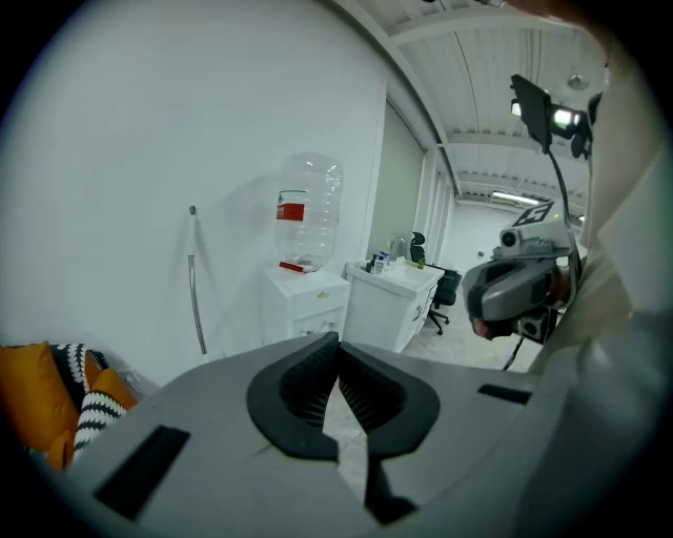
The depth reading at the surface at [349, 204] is 100.7 cm.
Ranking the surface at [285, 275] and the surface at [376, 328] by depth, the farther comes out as the surface at [376, 328].
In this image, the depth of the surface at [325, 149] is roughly 76.3 cm.
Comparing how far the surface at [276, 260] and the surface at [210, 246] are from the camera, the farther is the surface at [276, 260].
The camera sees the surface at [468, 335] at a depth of 169.4 cm.
